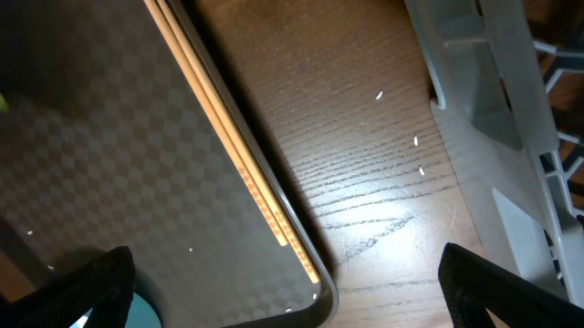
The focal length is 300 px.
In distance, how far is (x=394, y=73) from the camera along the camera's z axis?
18.2 cm

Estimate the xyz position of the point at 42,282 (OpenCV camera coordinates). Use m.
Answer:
(-0.261, 0.127, 0.310)

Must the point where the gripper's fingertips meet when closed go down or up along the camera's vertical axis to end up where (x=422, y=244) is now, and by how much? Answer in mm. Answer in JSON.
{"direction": "down", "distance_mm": 27}

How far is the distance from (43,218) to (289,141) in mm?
257

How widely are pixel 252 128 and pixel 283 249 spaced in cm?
10.3

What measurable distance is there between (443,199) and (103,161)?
0.874ft

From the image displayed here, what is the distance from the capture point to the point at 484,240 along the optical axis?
20.4 cm

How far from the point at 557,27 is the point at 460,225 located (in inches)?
5.15

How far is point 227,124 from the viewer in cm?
20.5

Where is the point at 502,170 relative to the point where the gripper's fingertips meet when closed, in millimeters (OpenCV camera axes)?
(85, -32, 22)

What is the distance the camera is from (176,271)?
0.275 meters

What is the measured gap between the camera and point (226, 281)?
0.268m

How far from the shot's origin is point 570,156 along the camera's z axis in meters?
0.167

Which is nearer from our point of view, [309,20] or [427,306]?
[309,20]

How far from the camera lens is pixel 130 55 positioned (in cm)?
20.6

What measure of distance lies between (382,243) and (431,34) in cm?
15.7

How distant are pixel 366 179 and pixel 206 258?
0.511 feet

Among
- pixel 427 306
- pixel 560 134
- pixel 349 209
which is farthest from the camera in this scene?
pixel 427 306

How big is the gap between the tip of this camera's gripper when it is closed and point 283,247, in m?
0.151

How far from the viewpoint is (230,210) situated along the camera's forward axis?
238 mm

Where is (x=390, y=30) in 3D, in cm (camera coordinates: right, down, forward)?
(6.0, -7.8, 17.4)

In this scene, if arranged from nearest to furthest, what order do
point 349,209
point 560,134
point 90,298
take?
point 90,298 → point 560,134 → point 349,209

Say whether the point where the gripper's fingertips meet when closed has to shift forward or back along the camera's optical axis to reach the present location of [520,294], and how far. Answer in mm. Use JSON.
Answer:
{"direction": "back", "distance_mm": 29}

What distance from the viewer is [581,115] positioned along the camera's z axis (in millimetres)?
169

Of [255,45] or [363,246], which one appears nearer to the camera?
[255,45]

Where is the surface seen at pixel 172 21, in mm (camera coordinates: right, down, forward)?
(-75, -90, 188)

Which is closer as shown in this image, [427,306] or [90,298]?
[90,298]
